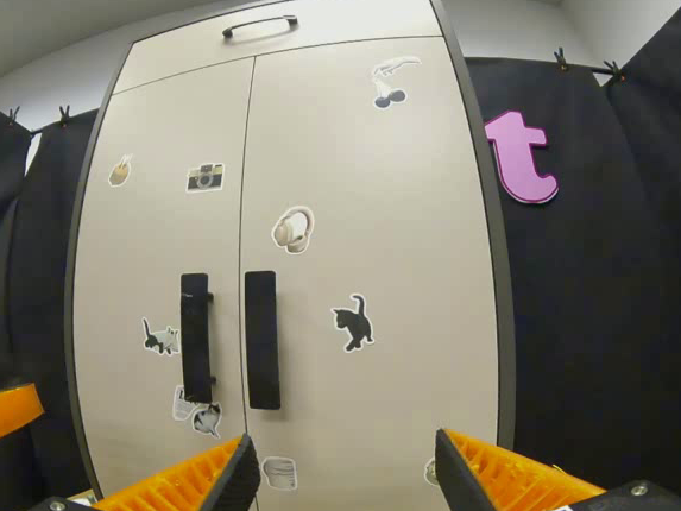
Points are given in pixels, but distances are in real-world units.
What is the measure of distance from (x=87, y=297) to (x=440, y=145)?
45.5 centimetres

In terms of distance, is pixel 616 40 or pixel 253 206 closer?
pixel 253 206

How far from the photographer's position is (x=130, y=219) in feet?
1.307

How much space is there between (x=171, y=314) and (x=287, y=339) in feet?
0.426

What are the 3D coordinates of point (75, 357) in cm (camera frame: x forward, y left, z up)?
(37.5, 33.4, -14.5)

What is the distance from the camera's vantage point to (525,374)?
0.706m

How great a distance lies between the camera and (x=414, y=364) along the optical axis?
324 millimetres

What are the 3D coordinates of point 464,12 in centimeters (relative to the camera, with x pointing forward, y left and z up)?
(140.4, -60.0, 133.7)

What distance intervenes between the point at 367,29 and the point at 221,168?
0.950ft

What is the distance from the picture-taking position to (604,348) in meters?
0.661

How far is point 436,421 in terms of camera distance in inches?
12.17

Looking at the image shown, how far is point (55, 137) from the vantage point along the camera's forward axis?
2.435ft

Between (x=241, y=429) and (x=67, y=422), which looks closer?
(x=241, y=429)

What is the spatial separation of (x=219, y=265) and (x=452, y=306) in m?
0.231

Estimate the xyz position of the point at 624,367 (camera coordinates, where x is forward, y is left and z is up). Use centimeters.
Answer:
(63.3, -63.4, -28.3)

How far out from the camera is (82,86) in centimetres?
150.2

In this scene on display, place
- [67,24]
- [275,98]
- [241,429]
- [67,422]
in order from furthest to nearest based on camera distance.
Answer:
1. [67,24]
2. [67,422]
3. [275,98]
4. [241,429]

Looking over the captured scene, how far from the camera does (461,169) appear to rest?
35.6 centimetres

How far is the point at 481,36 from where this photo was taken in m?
1.356

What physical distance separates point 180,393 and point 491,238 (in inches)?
14.16

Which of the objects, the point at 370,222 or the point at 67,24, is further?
the point at 67,24

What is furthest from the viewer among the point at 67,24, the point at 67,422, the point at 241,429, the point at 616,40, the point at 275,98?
the point at 67,24

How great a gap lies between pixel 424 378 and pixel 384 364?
4.0cm
